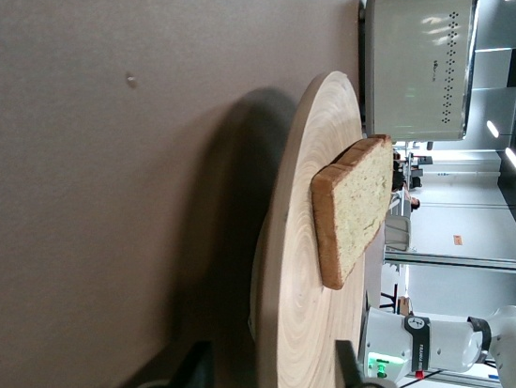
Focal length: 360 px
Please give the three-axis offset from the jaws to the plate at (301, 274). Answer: right 0.013 m, then up 0.031 m, then forward 0.032 m
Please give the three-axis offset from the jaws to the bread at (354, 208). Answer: right 0.047 m, then up 0.064 m, then forward 0.073 m
